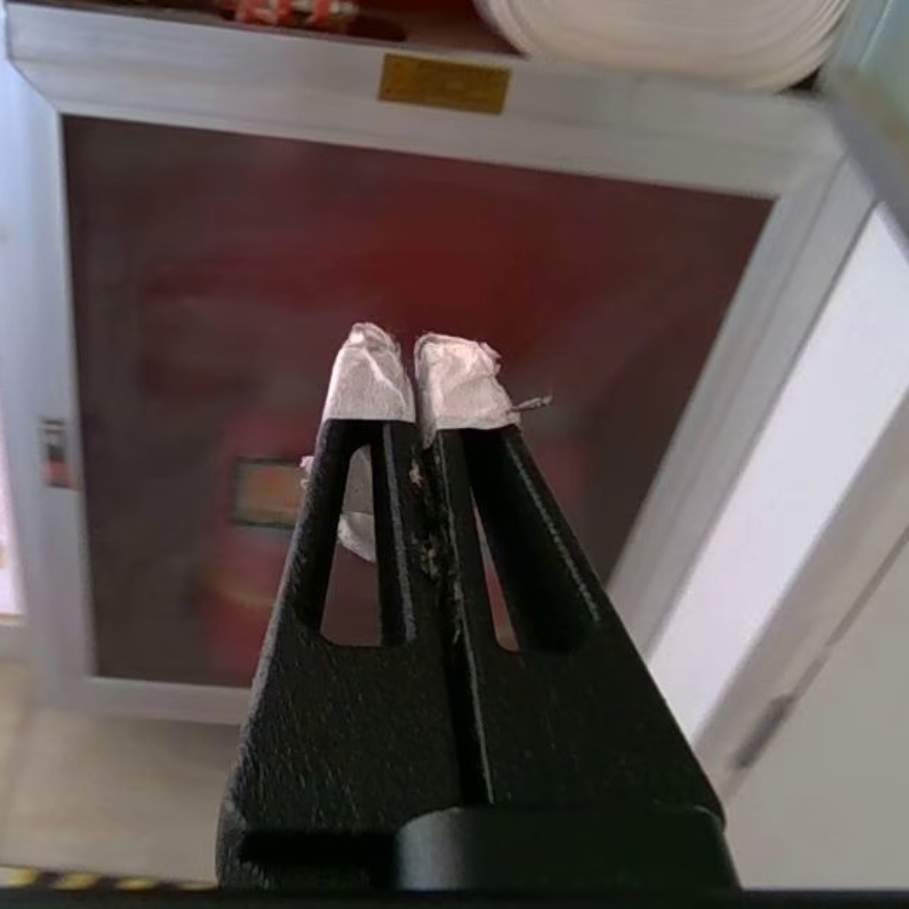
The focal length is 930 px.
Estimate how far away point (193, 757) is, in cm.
127.7
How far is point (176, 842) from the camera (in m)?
1.186
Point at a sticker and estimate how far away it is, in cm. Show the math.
Pixel: (425, 83)
Opposite edges: (383, 76), (505, 92)
Size in the image = √((505 - 383)² + (92 - 76)²) = 123 px
Real size ≈ 8.7 cm
Distance from the camera = focal length · real size / size in the image = 930 · 8.7 / 123 = 65.8 cm
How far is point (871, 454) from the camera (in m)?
0.688
